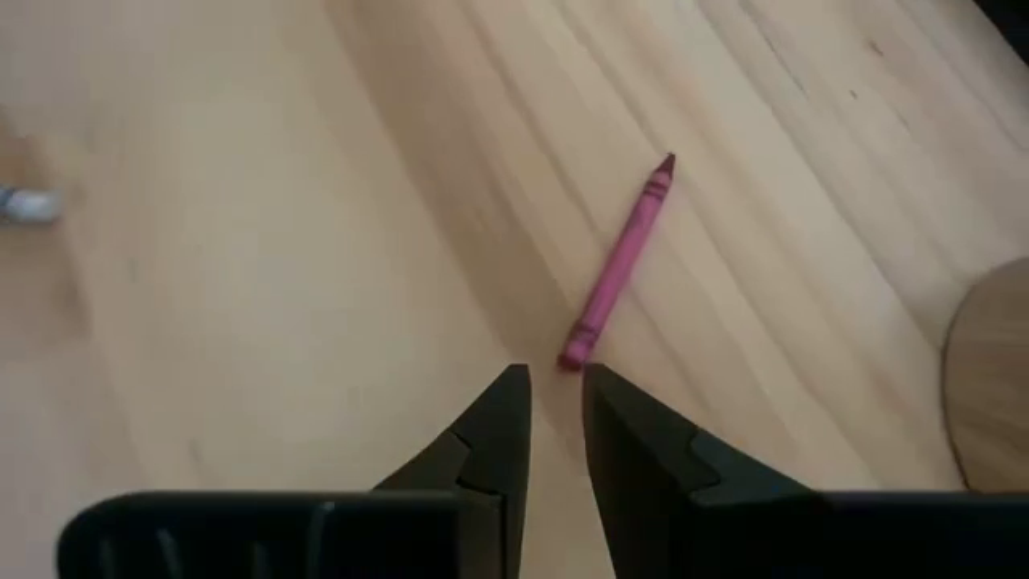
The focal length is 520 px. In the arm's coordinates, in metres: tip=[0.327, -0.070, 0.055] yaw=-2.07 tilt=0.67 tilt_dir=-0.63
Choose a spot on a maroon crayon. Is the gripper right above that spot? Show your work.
Maroon crayon: pixel (616, 264)
Spot straight below the gripper: (527, 407)
Error right in the image ≈ 0.030 m
Error up in the image ≈ 0.049 m
Image right, in the arm's axes = (cos(yaw), sin(yaw)) = (cos(-2.07), sin(-2.07)) = (-0.479, -0.878)
Image up, in the arm's axes = (-sin(yaw), cos(yaw)) = (0.878, -0.479)
Move = error right × image right + error up × image up = 0.030 × (-0.479, -0.878) + 0.049 × (0.878, -0.479) = (0.029, -0.050) m
Goal = tip + move = (0.327, -0.070) + (0.029, -0.050) = (0.356, -0.120) m
Distance to move = √(0.029² + (-0.050)²) = 0.058 m
Lined up (within 0.02 m)? 0.058 ≥ 0.02, so no
